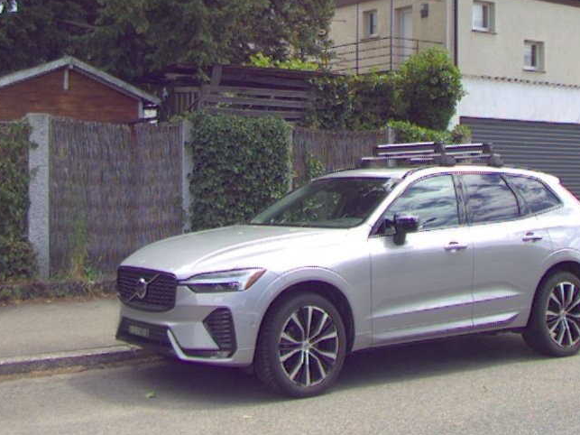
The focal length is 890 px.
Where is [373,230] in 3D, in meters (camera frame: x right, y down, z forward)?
(0.62, 0.09, 6.99)

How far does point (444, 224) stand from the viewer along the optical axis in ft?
24.5

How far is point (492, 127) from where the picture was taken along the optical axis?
15.7 m

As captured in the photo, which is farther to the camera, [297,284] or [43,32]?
[43,32]

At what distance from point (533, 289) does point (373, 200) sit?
1848 millimetres

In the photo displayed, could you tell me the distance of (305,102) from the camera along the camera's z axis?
1371cm

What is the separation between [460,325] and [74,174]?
4.99m

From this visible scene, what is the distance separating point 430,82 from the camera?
14722 mm

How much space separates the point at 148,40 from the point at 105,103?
191cm

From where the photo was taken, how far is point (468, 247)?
753cm

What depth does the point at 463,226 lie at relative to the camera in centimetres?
759

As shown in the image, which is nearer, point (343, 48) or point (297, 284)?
point (297, 284)

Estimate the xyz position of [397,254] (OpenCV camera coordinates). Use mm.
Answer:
(803, 258, 7031)

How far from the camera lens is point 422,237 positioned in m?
7.23

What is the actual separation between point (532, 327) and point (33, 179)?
5548mm

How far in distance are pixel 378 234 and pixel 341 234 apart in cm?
39

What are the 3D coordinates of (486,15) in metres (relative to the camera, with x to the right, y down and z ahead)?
(5.79, -5.80, 27.02)

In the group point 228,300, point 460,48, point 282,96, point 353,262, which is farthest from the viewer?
point 460,48

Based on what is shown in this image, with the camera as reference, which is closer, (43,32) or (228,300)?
(228,300)

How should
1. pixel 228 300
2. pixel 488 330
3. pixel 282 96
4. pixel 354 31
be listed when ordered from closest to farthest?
pixel 228 300
pixel 488 330
pixel 282 96
pixel 354 31

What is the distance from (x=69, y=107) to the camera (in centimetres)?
1217

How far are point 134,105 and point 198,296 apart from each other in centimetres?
716

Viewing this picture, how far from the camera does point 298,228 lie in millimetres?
6683
